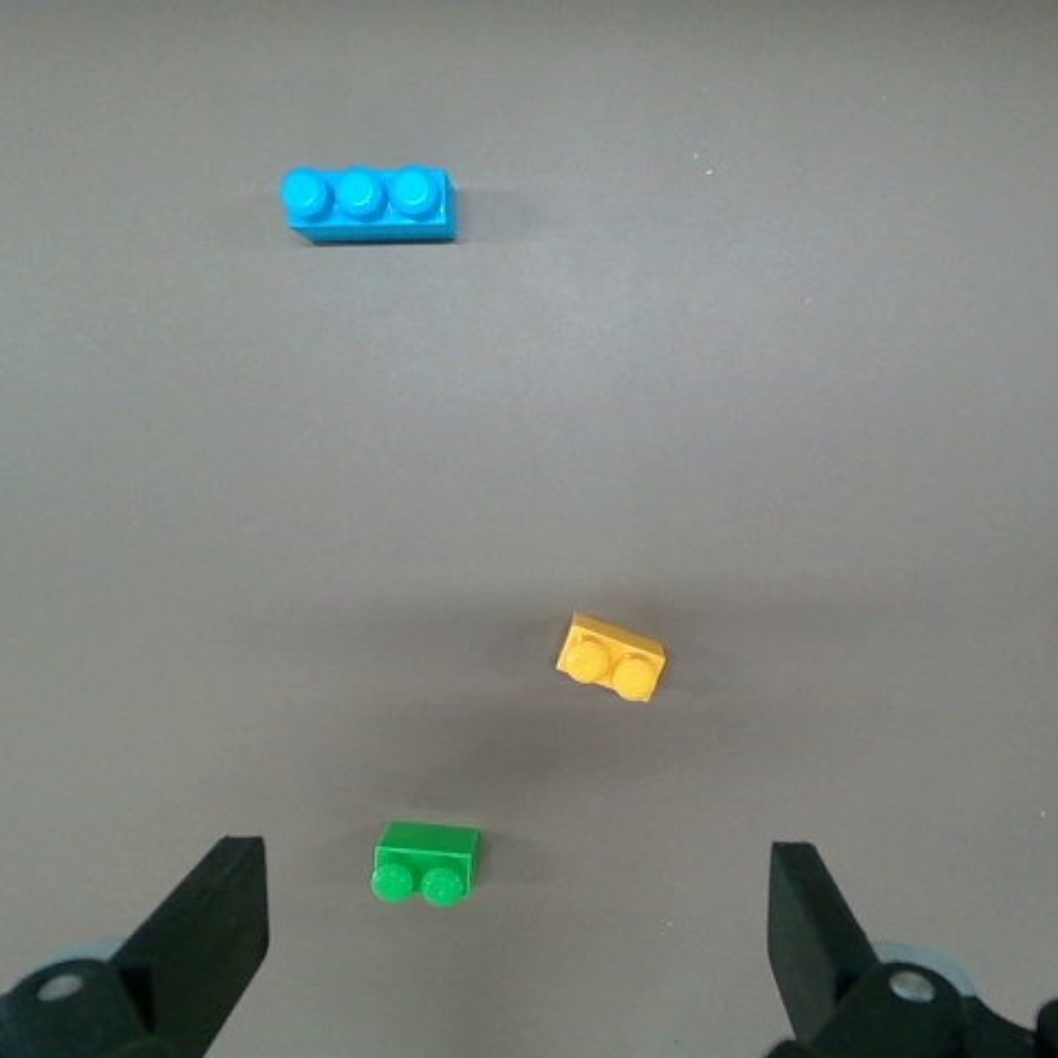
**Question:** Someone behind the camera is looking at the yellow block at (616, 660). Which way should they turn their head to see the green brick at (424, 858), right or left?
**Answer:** left

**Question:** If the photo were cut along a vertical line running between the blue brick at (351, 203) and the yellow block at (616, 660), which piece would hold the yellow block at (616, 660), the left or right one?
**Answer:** right

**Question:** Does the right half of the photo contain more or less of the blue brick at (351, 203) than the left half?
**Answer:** less

